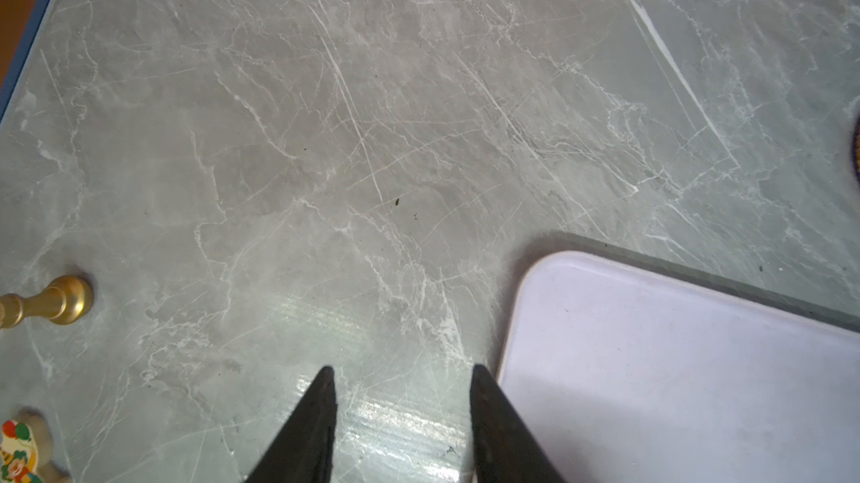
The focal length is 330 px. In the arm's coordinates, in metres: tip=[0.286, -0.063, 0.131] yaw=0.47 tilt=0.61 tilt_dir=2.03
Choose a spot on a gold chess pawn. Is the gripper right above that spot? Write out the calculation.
Gold chess pawn: at (38, 304)
Where the gripper would land: (404, 309)
Offset right in the picture ≈ -0.218 m
Offset up in the picture ≈ 0.006 m
Picture right, in the arm's axes = (cos(yaw), sin(yaw)) = (cos(0.47), sin(0.47)) = (0.892, 0.453)
Picture up, in the arm's axes = (-sin(yaw), cos(yaw)) = (-0.453, 0.892)
Move = offset right × picture right + offset up × picture up = -0.218 × (0.892, 0.453) + 0.006 × (-0.453, 0.892) = (-0.197, -0.093) m
New position = tip + move = (0.286, -0.063) + (-0.197, -0.093) = (0.089, -0.156) m
Length of the move = √((-0.197)² + (-0.093)²) = 0.218 m
Lined up (within 0.02 m)? 0.218 ≥ 0.02, so no
